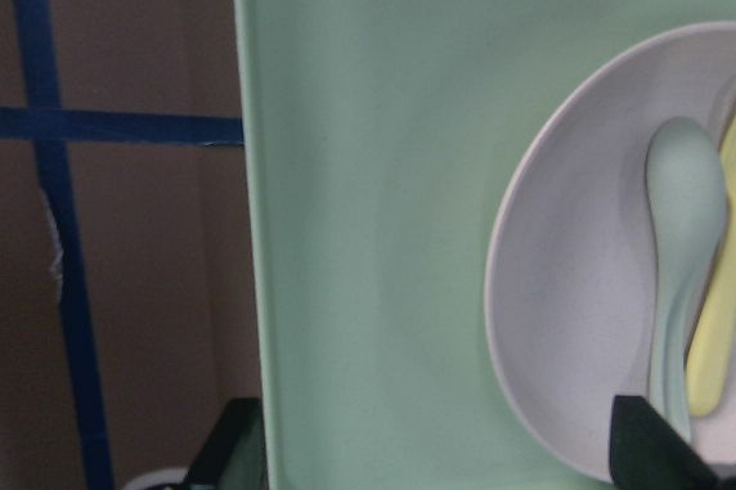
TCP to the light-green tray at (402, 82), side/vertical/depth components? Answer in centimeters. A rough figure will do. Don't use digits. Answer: left: one centimetre, up: nine centimetres, forward: five centimetres
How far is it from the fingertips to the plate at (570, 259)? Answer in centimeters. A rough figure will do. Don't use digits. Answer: ten centimetres
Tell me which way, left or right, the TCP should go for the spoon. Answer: right
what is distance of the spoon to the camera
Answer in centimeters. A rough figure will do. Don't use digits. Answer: twenty-two centimetres
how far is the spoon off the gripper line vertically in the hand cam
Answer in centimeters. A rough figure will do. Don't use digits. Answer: up: six centimetres
